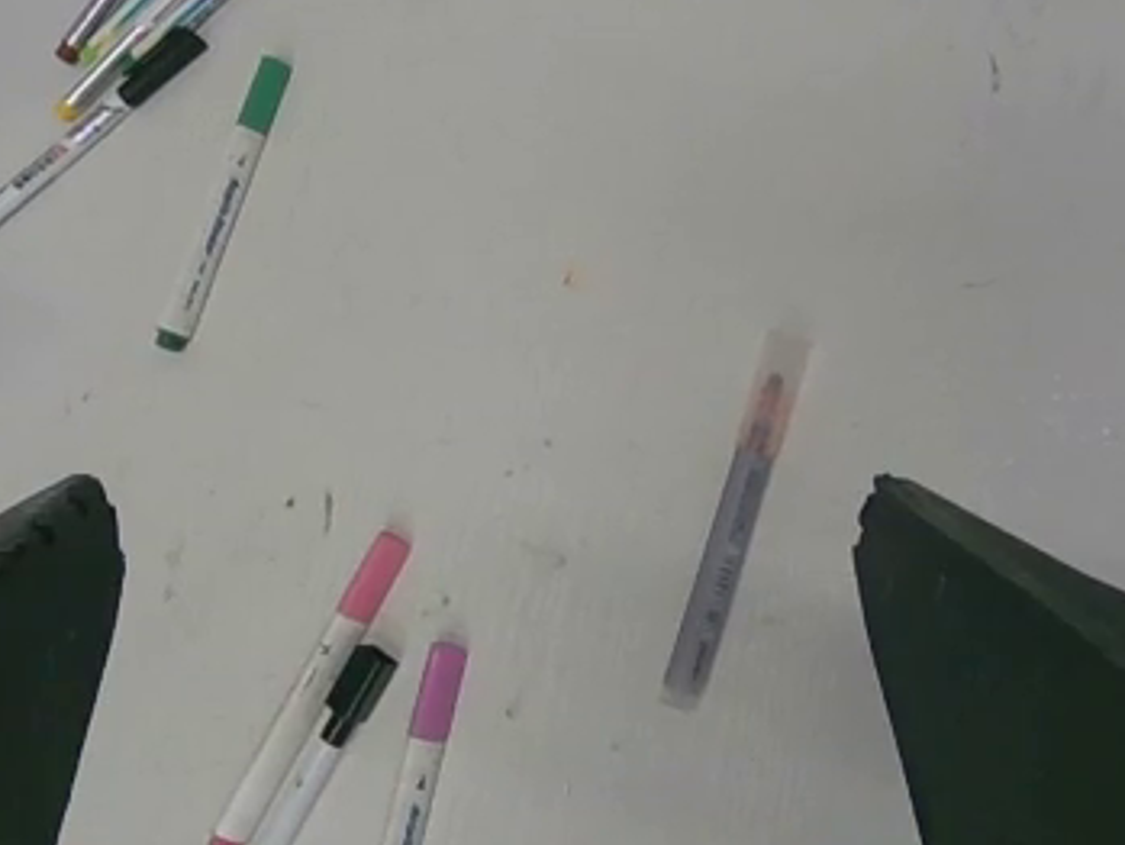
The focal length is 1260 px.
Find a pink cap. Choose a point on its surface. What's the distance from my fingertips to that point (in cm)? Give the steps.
Where the fingertips would meet: pixel (489, 503), depth: about 14.9 cm
Pink cap: pixel (385, 556), depth: about 43.0 cm
Forward = object depth - fingertip depth = 43.0 - 14.9 = 28.1 cm
Right of the fingertips: about -3.8 cm
Down from the fingertips: about 5.2 cm
Total distance = sqrt(forward^2 + right^2 + down^2) = sqrt(28.1^2 + (-3.8)^2 + 5.2^2) = 28.8 cm
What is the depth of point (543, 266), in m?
0.437
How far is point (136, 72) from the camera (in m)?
0.524
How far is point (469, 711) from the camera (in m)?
0.409
